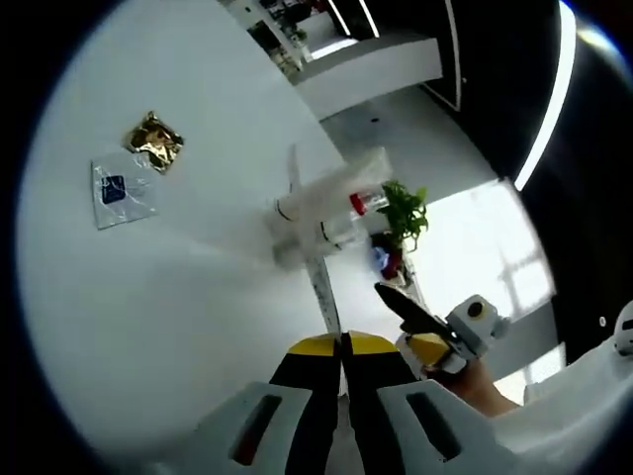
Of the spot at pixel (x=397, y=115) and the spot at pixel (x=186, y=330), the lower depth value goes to the spot at pixel (x=186, y=330).
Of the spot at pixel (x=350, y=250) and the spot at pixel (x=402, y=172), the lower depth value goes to the spot at pixel (x=350, y=250).
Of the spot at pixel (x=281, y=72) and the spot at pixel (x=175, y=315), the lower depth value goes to the spot at pixel (x=175, y=315).
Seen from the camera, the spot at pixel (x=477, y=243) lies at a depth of 205 cm.
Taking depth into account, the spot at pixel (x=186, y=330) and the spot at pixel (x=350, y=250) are 55 cm apart.
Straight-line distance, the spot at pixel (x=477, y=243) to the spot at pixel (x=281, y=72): 246 cm.
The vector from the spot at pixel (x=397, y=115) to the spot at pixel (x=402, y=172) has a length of 110 cm.
